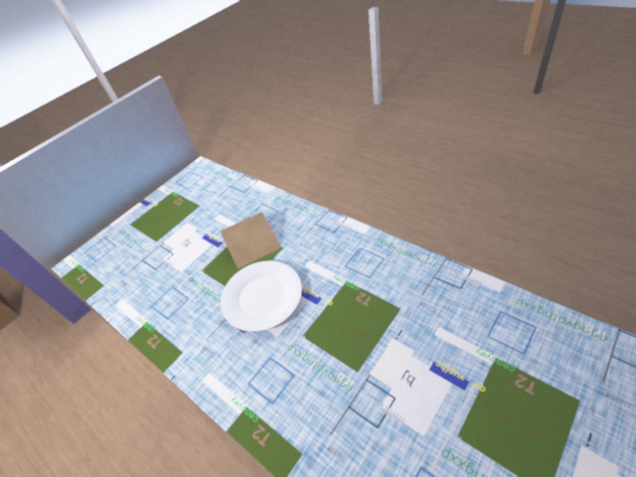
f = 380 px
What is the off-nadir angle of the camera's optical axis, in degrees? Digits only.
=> 43
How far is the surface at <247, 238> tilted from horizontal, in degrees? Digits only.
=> 20
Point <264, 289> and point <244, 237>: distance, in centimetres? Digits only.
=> 18.0
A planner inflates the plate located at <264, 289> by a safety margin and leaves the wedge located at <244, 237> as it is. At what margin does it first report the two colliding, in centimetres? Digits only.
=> 2.5
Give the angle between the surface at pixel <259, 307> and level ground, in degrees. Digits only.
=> 0
